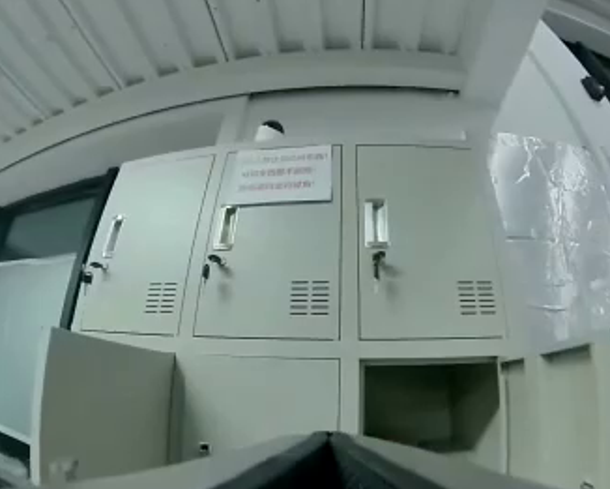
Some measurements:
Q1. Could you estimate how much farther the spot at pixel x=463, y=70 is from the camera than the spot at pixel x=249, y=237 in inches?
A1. Approximately 28.0 inches.

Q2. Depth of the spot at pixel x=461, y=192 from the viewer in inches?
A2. Roughly 20.9 inches from the viewpoint.

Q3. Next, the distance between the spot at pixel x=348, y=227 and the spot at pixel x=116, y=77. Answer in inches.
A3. About 74.0 inches.

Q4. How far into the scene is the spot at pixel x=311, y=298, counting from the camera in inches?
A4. Somewhere near 18.6 inches.

